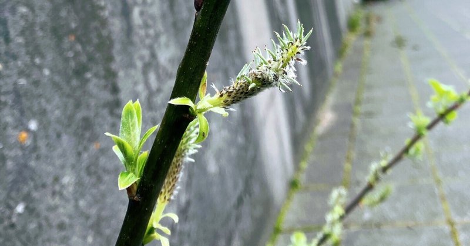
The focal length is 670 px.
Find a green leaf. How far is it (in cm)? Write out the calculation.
Pixel: (130, 126)
Opposite edges: (127, 102), (133, 149)
Span in the image = √((133 − 127)² + (149 − 102)²) = 47 px
Physical span ≈ 1.4 cm
Depth = focal length × physical span ÷ span in the image = 670 × 1.4 ÷ 47 = 20.0 cm
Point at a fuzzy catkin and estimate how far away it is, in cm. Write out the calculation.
Pixel: (179, 162)
Opposite edges: (162, 202), (197, 120)
Span in the image = √((197 − 162)² + (202 − 120)²) = 89 px
Physical span ≈ 2.9 cm
Depth = focal length × physical span ÷ span in the image = 670 × 2.9 ÷ 89 = 21.8 cm
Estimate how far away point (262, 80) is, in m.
0.19
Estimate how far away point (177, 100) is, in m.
0.18
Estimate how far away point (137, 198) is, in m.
0.20
